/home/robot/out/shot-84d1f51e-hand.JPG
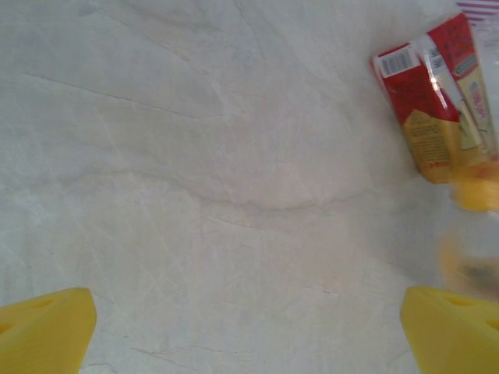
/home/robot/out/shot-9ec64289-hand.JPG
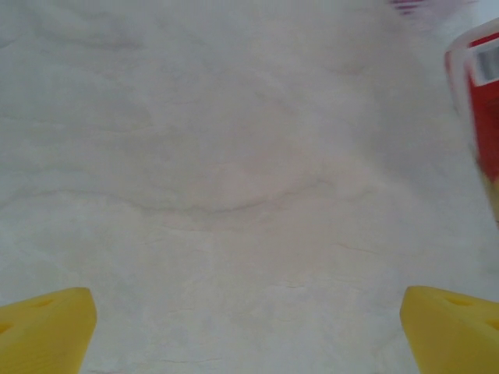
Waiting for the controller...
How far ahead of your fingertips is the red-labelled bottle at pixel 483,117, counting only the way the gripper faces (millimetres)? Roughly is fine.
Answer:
90 millimeters
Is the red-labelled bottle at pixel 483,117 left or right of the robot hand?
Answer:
right
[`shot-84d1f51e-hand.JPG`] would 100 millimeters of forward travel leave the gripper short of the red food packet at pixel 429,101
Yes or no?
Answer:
yes
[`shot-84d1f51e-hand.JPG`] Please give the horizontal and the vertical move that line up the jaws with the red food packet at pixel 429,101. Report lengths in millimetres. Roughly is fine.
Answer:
157 millimeters to the right and 25 millimeters up
